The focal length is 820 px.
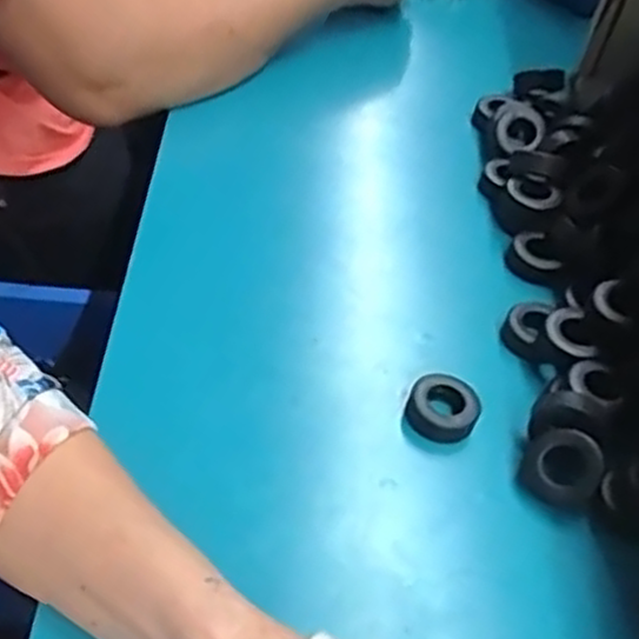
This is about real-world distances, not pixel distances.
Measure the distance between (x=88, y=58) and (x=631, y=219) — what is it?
1.208ft

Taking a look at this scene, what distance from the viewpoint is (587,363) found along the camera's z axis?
1.543 ft

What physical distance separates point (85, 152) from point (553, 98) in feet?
1.453

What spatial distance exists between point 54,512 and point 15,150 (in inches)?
20.85

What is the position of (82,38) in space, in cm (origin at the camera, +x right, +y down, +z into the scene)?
(-16.3, -19.1, 55.6)

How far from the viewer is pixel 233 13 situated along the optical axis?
637mm

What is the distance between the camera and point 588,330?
483 mm

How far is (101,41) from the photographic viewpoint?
565 millimetres

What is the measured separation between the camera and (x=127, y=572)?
307 mm

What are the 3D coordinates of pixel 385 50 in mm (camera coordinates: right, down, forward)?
(50, -220, 702)

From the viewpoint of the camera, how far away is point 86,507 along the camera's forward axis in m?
0.322

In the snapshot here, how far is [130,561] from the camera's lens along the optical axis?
1.007 ft

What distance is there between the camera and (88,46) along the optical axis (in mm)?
560

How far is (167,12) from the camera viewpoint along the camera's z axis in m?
0.597

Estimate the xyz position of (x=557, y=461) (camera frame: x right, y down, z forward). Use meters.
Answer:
(0.118, 0.073, 0.431)
